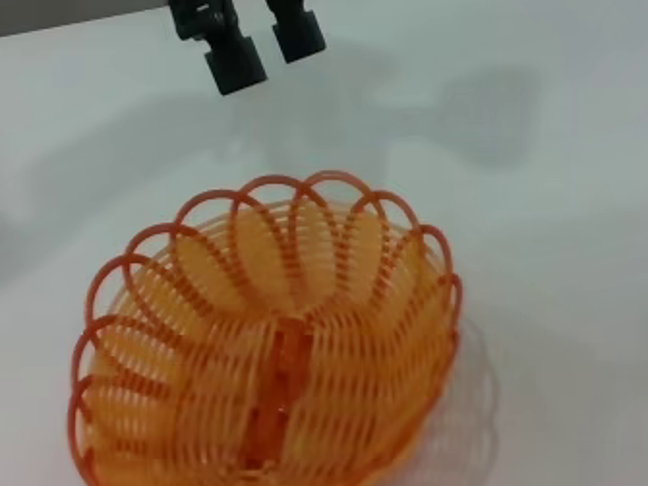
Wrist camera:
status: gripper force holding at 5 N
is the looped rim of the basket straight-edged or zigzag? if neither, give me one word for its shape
scalloped
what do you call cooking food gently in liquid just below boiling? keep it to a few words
simmering
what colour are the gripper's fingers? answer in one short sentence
the gripper's fingers are black.
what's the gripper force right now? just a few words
5 N
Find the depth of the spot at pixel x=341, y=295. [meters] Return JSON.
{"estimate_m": 0.512}
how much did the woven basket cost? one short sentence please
i can't tell what it cost from a photo.
